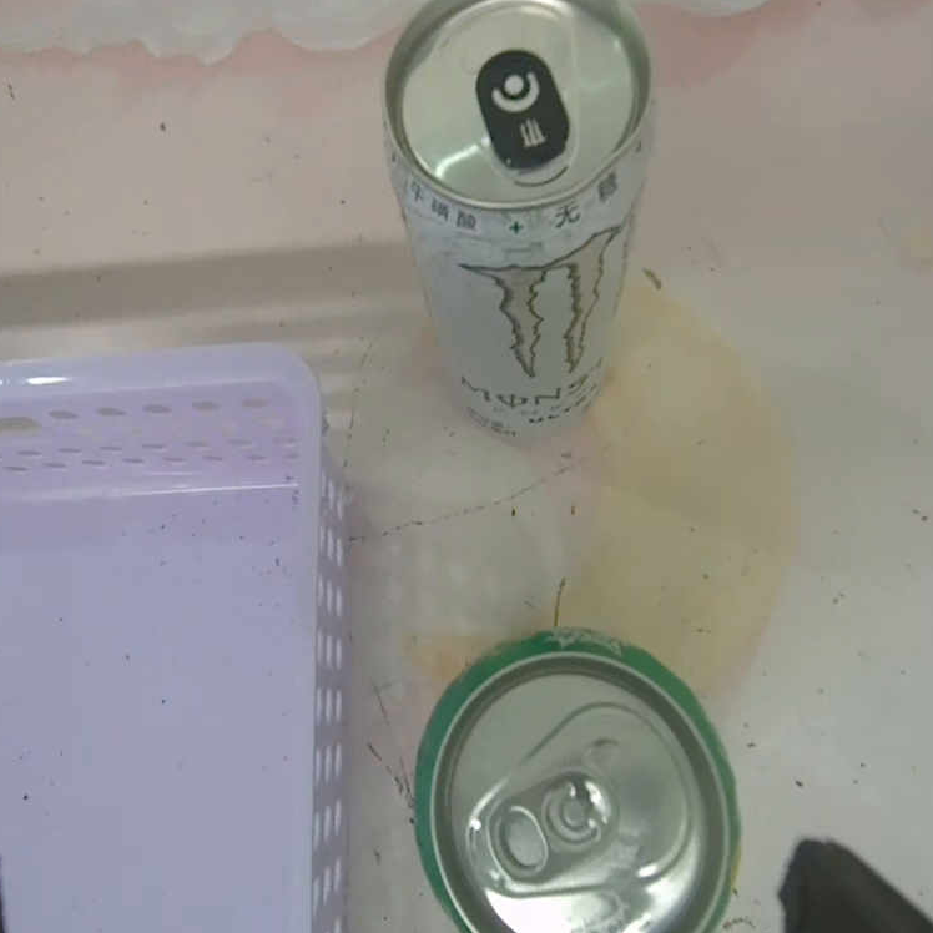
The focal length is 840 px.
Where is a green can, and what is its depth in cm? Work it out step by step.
Pixel: (580, 828)
Edges: (415, 813), (737, 813)
Span in pixels = 737 − 415 = 322 px
Real span ≈ 6.0 cm
Depth = focal length × real span ÷ span in pixels = 840 × 6.0 ÷ 322 = 15.7 cm
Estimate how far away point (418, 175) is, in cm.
16.9
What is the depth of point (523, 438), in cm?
29.8
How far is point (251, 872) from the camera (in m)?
0.268
